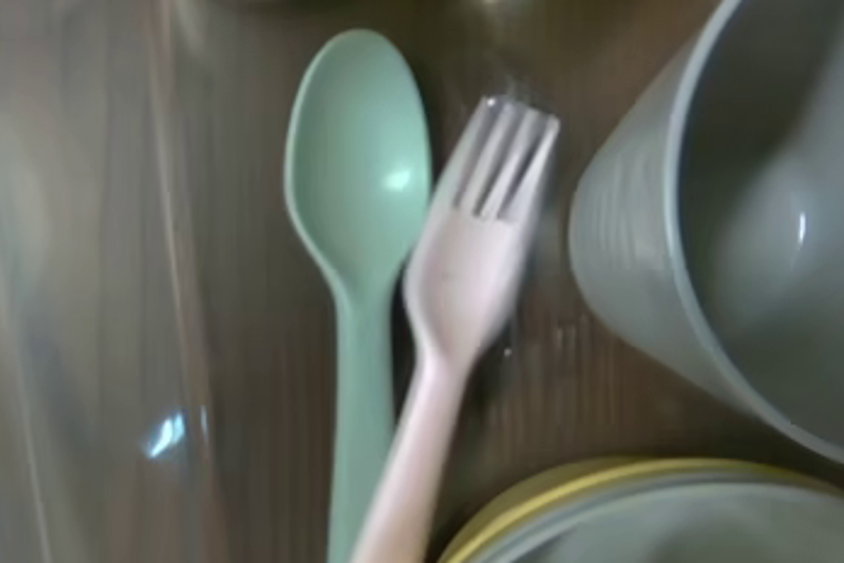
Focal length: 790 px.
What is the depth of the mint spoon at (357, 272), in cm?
18.6
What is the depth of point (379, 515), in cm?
18.4
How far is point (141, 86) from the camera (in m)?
0.187
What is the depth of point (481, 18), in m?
0.180
